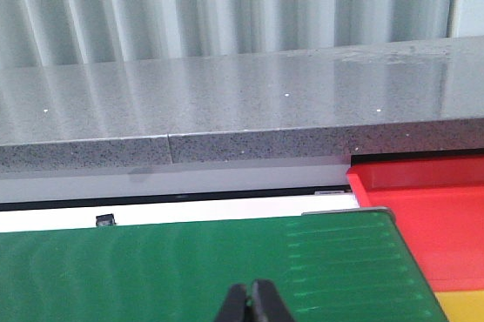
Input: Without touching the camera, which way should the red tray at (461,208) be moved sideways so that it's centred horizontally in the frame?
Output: Left
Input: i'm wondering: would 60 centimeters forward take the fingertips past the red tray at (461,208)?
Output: Yes
